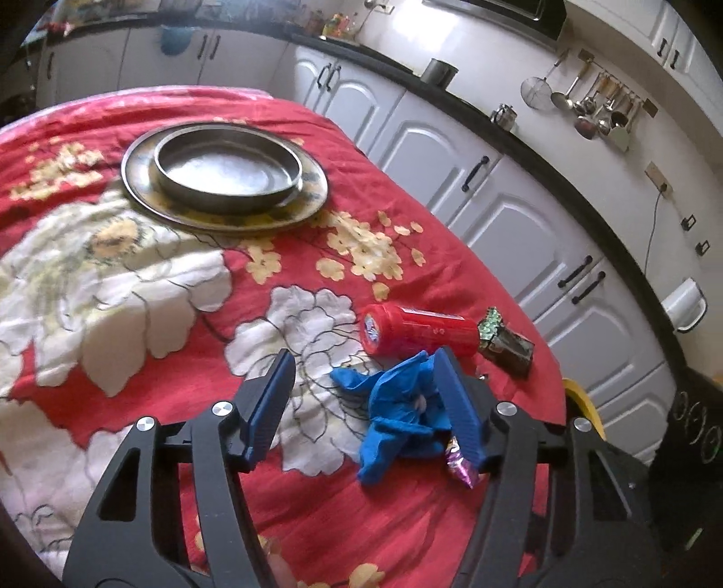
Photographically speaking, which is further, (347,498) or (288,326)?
(288,326)

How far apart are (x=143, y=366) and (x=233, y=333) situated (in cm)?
5.3

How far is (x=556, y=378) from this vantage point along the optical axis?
0.863 feet

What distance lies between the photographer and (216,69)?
87.4 cm

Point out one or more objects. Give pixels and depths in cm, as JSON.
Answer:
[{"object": "colourful snack packet", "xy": [460, 466], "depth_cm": 12.2}, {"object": "tabletop", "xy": [135, 279], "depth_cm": 10.9}, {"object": "red cylindrical container", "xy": [419, 331], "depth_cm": 17.3}, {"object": "crumpled blue glove", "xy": [396, 411], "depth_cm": 13.2}, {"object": "dark foil wrapper", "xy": [505, 345], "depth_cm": 22.3}]

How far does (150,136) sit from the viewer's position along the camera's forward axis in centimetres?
18.0

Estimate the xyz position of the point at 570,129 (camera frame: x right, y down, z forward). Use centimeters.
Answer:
(92.1, -69.6, 81.3)

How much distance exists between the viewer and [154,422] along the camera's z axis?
0.198 ft

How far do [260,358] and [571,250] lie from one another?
769 mm

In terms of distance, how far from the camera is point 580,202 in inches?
20.35

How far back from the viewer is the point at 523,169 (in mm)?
611

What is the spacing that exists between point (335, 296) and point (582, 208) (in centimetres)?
69.5

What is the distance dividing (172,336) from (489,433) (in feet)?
0.459

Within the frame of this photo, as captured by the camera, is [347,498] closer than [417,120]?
Yes

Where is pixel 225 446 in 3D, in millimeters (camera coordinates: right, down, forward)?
(-38, 44, 61)

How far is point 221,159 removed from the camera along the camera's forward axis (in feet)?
0.748

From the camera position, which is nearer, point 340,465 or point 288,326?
point 340,465

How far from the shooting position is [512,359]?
0.724ft
